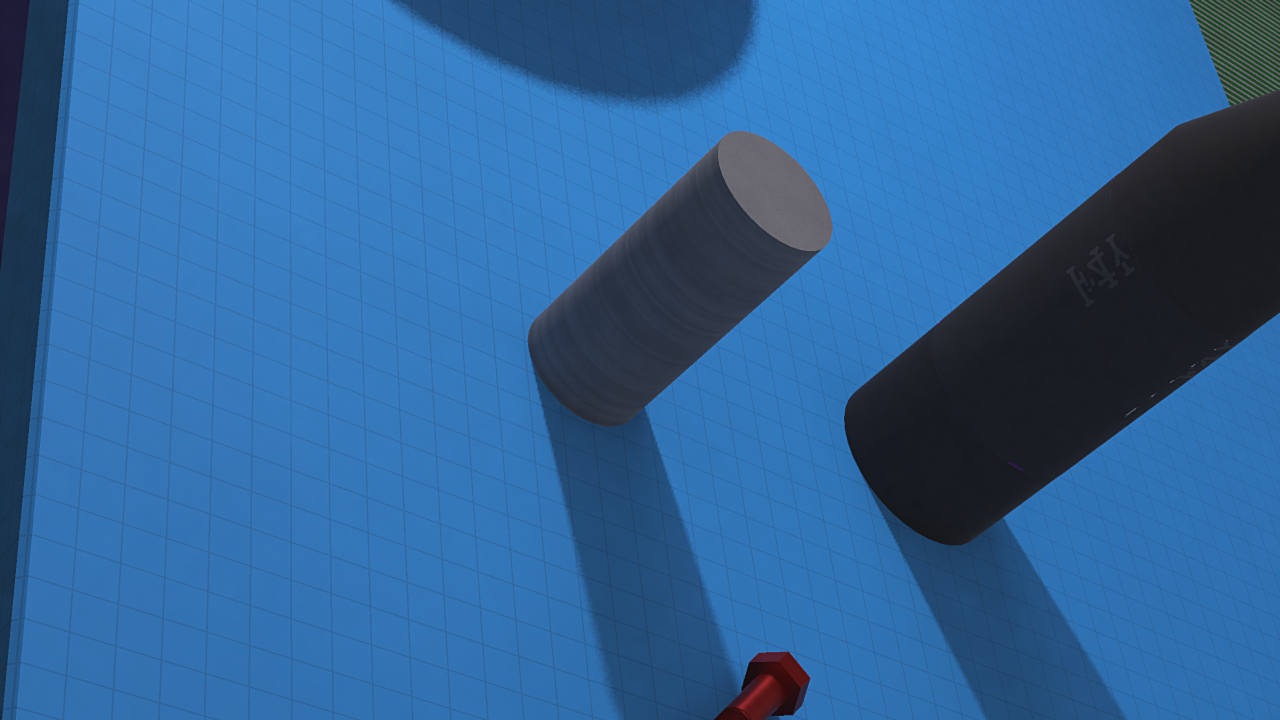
**camera-to-surface at 589,174 minus camera-to-surface at 642,257? [mm] Answer in JSON.**
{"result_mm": 101}

**How far back from the lens is the cylinder at pixel 679,279? [mm] Answer in JSON.**
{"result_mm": 599}

**Give me the range from the camera to the surface at 598,610. [mm] Answer in JSON.**
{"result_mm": 590}

**i need the depth for the surface at 948,419
[mm] Answer in JSON.**
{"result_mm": 684}

